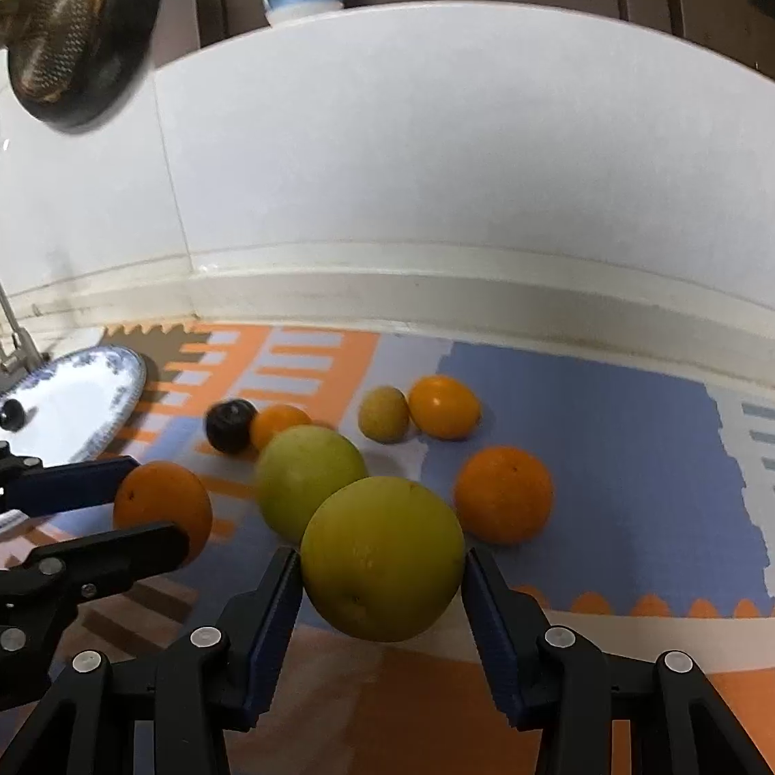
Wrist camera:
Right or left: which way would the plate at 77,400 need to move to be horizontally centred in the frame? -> right
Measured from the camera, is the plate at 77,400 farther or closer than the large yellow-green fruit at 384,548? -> farther
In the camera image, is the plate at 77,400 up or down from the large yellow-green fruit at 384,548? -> up
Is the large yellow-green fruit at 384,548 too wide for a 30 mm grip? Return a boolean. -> true
